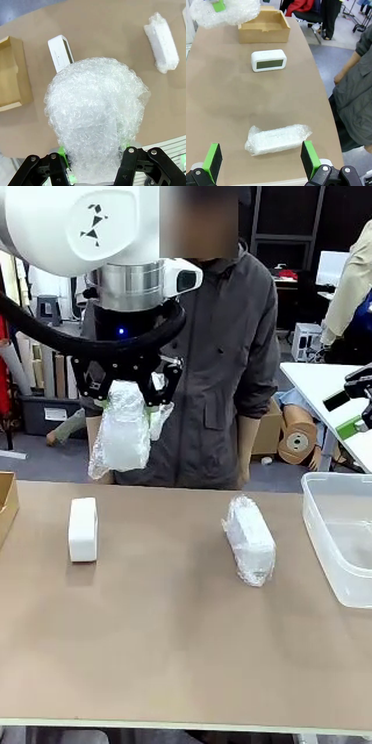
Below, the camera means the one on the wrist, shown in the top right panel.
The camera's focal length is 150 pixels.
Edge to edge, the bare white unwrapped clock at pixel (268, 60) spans 8 centimetres.
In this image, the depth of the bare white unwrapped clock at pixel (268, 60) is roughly 57 centimetres.
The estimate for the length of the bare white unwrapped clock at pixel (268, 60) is 14 centimetres.
